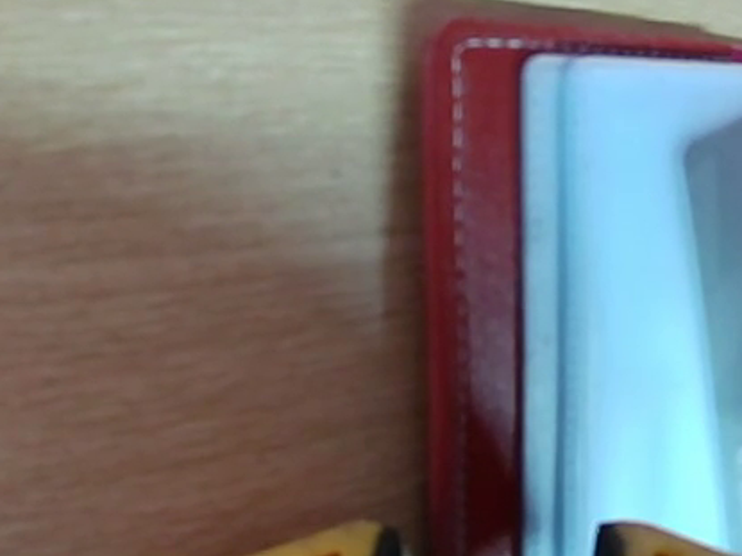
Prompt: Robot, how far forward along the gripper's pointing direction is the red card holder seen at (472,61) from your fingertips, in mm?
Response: About 29 mm.

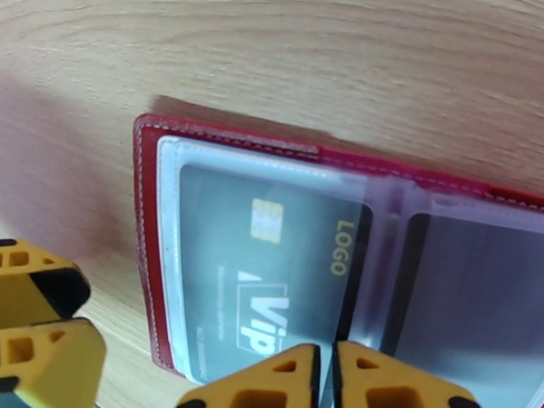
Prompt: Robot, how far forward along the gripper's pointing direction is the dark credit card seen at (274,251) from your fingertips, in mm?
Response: About 21 mm.

